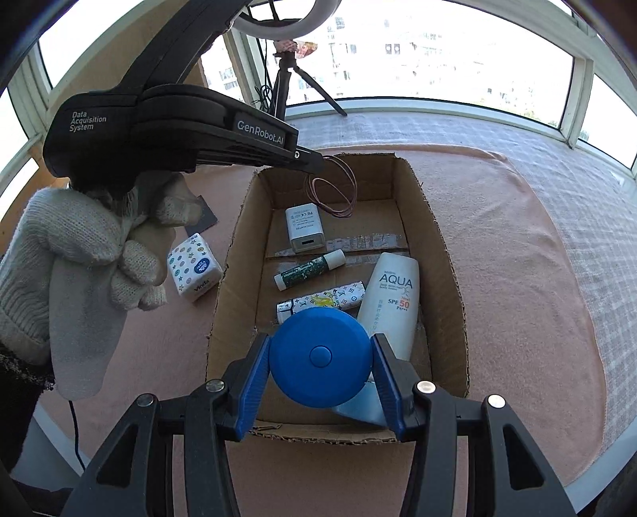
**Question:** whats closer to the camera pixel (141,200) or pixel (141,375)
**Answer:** The nearer one is pixel (141,200).

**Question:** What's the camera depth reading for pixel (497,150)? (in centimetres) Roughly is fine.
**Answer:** Approximately 34 cm.

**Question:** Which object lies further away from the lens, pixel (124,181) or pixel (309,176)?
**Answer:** Pixel (309,176) is further.

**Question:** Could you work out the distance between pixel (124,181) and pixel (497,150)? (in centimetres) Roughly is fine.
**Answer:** Looks like 55 cm.

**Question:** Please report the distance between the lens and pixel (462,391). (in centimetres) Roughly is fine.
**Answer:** Close to 12 cm.

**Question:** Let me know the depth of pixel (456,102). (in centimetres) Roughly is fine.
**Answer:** About 43 cm.

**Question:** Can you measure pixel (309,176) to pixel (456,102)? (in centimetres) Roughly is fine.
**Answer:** That's roughly 50 cm.

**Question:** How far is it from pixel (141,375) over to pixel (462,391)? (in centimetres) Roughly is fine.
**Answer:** About 31 cm.

